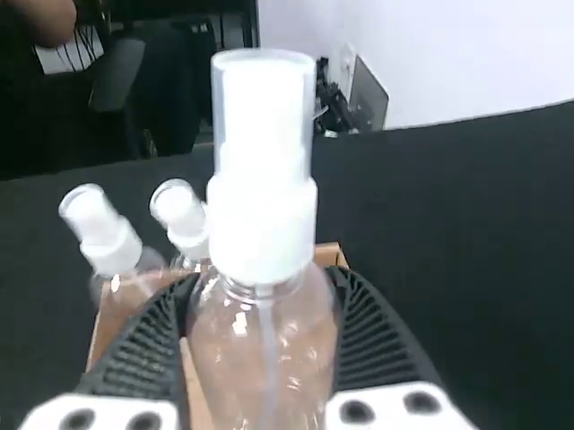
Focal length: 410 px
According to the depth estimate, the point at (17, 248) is 32.7 cm from the camera.
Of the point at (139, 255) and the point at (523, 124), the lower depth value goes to the point at (139, 255).
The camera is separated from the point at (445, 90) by 83.5 cm.
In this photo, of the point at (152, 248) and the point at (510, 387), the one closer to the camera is the point at (510, 387).
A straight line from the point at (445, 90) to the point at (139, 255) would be 78.6 cm long.
